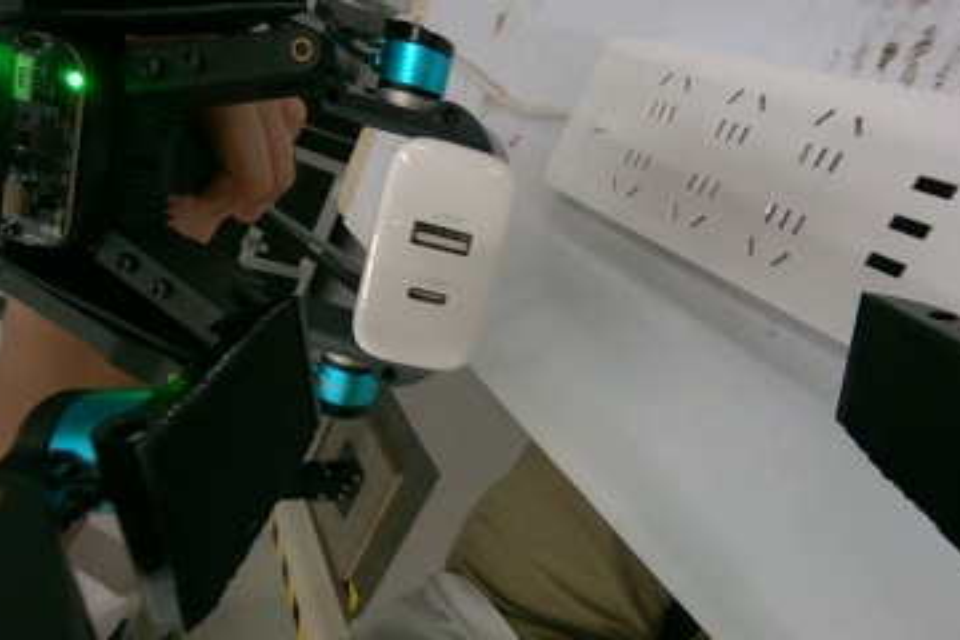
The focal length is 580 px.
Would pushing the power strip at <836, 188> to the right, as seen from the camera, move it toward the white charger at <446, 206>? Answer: No
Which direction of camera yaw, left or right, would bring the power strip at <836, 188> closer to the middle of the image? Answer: Right
